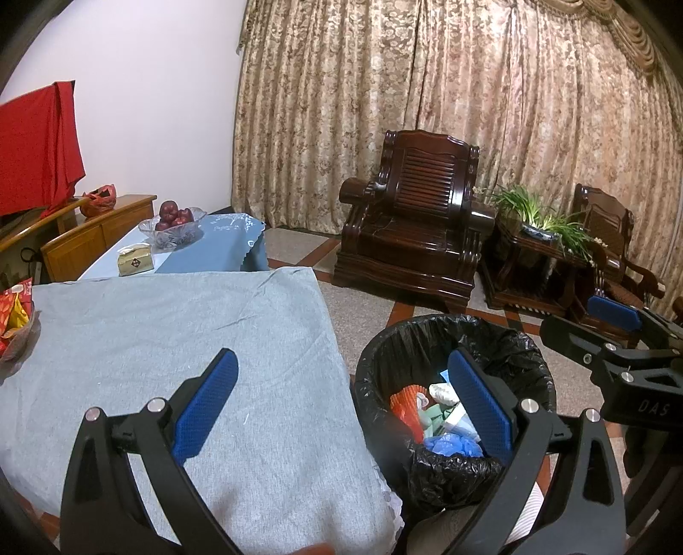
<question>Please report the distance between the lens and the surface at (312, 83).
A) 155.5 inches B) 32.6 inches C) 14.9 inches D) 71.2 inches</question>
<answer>D</answer>
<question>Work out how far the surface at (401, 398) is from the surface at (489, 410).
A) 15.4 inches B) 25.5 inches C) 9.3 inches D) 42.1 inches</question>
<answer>A</answer>
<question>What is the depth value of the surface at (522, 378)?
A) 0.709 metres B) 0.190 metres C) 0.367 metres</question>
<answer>C</answer>
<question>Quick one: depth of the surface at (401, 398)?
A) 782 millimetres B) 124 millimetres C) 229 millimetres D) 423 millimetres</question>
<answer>D</answer>
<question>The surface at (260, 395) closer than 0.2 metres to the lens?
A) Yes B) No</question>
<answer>B</answer>
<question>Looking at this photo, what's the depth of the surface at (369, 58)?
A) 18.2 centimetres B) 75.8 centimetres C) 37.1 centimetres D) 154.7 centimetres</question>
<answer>D</answer>
